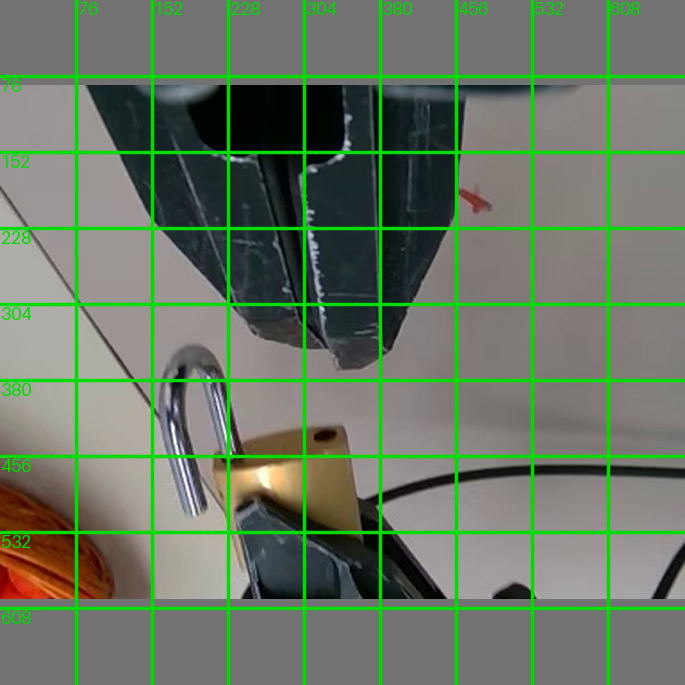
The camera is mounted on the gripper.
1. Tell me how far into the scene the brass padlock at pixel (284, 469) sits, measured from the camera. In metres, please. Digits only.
0.117
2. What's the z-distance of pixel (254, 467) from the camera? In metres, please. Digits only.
0.117
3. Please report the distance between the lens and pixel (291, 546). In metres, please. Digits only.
0.118
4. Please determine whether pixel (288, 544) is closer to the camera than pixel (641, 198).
yes
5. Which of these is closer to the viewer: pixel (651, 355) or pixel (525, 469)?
pixel (651, 355)
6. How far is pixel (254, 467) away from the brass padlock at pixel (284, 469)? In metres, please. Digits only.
0.005
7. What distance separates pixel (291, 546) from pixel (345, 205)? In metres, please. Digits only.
0.071
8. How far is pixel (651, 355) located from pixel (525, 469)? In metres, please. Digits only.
0.089
